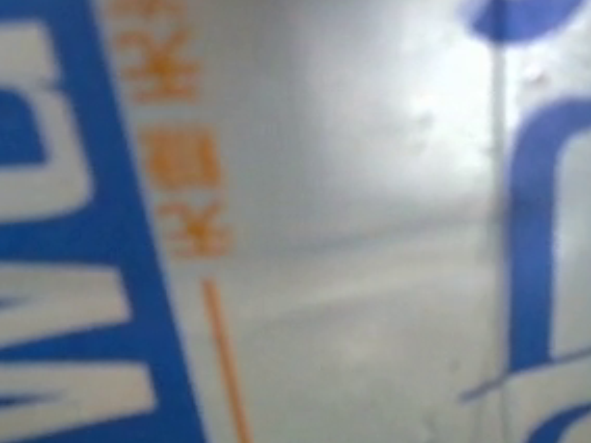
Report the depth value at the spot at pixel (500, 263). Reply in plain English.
As far as I can tell, the spot at pixel (500, 263) is 5cm from the camera.

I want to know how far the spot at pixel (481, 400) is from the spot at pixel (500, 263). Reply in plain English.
Between the spot at pixel (481, 400) and the spot at pixel (500, 263), the distance is 1cm.

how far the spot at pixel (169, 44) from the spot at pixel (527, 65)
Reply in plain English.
Taking depth into account, the spot at pixel (169, 44) and the spot at pixel (527, 65) are 2cm apart.

